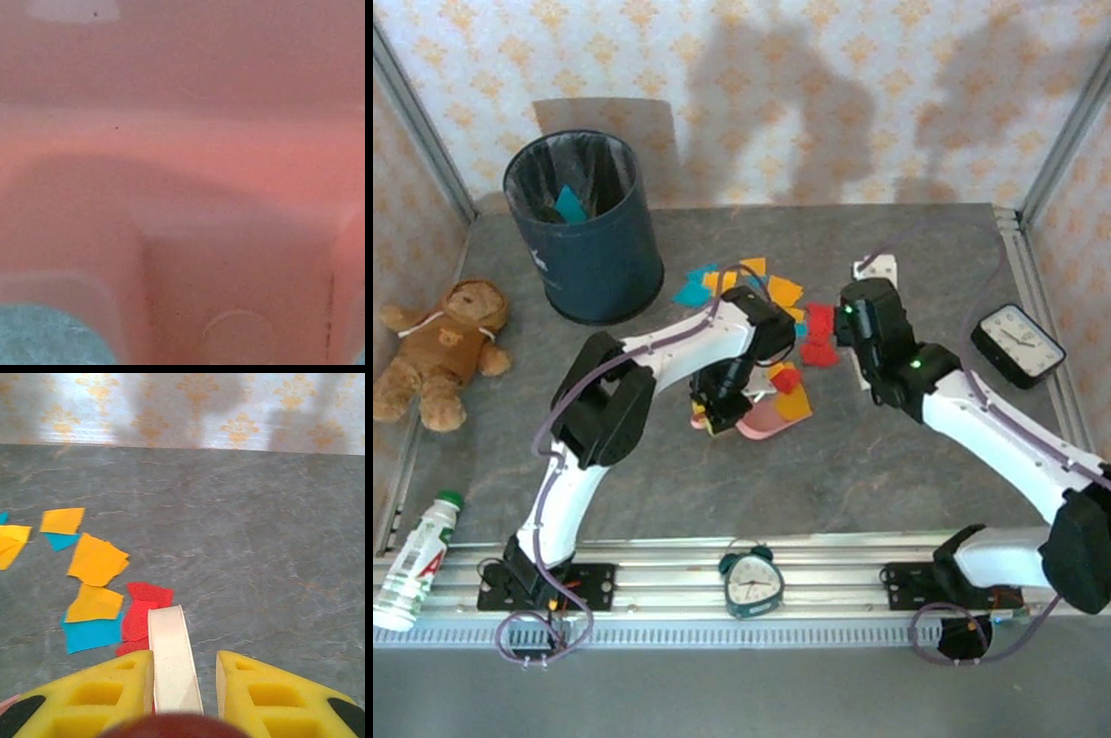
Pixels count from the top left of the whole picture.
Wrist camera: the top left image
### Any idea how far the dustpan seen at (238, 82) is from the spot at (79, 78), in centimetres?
Approximately 2.4 centimetres

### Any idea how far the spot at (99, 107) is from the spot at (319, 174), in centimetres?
Approximately 3.5 centimetres

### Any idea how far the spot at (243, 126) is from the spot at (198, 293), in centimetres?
Approximately 2.6 centimetres

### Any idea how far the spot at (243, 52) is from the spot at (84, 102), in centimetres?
Approximately 2.5 centimetres

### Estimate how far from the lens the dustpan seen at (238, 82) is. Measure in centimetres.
Approximately 7.5 centimetres

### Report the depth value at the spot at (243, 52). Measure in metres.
Approximately 0.074 metres

